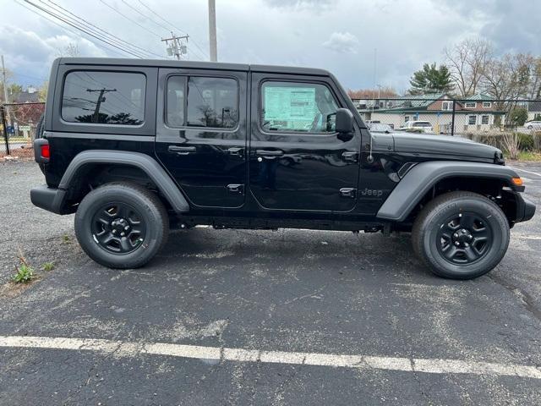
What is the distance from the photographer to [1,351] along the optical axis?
256 cm

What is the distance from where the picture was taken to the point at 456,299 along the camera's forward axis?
339 centimetres

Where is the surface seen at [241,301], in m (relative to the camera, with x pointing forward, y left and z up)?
(3.30, 0.25, -0.83)

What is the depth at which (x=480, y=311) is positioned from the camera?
3188mm

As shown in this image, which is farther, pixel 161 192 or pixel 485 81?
pixel 485 81

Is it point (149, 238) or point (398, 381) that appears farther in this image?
point (149, 238)

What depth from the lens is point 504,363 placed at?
8.25 ft

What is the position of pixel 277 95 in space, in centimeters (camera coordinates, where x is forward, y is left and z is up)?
(378, -7, 105)

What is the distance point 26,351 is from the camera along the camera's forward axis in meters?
2.57

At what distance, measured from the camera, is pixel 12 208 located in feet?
20.7

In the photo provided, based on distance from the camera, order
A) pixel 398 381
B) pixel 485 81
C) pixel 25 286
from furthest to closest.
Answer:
pixel 485 81, pixel 25 286, pixel 398 381

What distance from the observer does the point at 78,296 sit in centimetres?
336

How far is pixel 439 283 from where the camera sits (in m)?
3.73

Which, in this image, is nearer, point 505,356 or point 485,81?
point 505,356

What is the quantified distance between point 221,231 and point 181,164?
1.79 m

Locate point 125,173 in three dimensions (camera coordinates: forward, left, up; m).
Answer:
(3.95, 1.47, 0.30)

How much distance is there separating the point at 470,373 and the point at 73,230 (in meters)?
4.84

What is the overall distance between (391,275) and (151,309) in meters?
2.31

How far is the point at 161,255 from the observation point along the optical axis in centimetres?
440

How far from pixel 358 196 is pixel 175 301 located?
1.95m

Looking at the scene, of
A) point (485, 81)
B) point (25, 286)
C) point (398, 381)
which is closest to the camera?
point (398, 381)

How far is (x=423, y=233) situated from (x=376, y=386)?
1.83 m

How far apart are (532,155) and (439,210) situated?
1340cm
